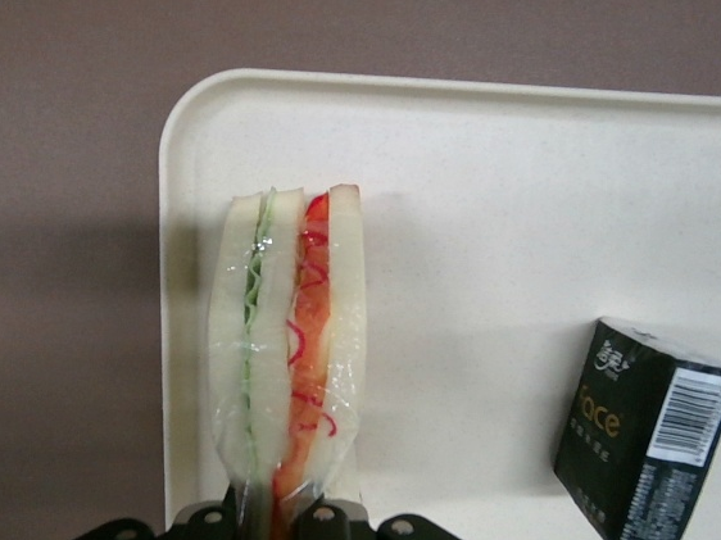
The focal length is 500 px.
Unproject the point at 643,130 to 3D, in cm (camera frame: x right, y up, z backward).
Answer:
(11.6, 5.7, -20.7)

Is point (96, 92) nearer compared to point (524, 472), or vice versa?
point (96, 92)

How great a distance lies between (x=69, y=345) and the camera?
0.213 m

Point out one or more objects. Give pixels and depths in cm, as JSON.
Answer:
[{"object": "small dark box", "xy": [645, 438], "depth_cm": 17.5}, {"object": "sandwich", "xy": [290, 354], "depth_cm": 12.9}]

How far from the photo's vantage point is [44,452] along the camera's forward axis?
219 millimetres

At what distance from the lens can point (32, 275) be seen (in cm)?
20.8

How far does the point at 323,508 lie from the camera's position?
0.111 meters

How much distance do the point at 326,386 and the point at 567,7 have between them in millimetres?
176

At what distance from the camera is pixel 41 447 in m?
0.219

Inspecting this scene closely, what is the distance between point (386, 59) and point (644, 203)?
123 millimetres

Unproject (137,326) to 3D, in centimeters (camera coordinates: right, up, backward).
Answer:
(-9.7, -2.5, -21.3)

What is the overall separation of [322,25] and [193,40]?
0.052m

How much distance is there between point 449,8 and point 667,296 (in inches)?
5.99

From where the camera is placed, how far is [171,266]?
203 mm

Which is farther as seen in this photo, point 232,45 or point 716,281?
point 716,281

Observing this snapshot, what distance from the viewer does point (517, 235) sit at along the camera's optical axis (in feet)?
0.693

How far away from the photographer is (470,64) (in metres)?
0.201
